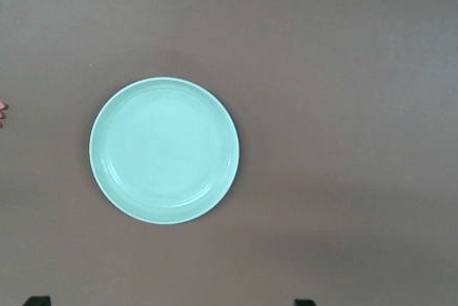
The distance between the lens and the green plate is 56.4 centimeters.
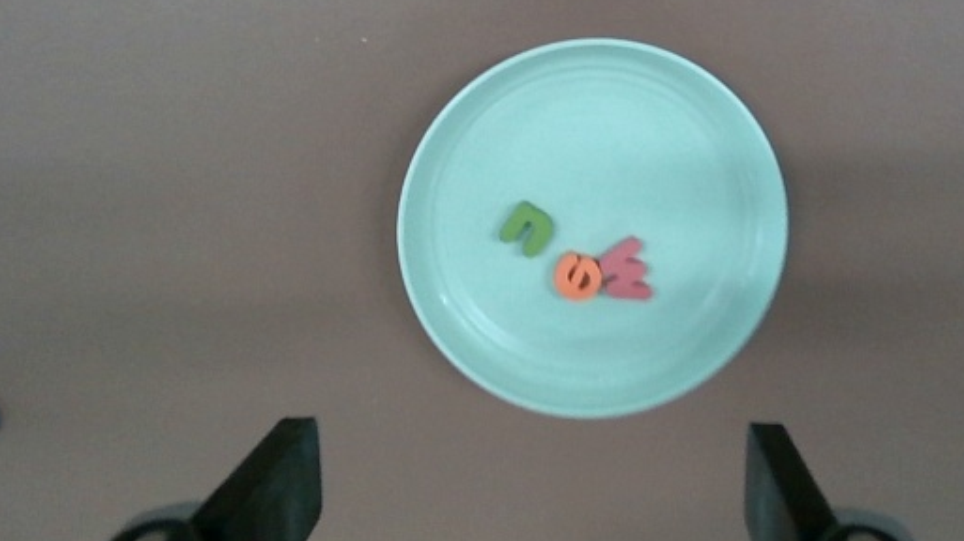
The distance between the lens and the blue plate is 38.0 centimeters.
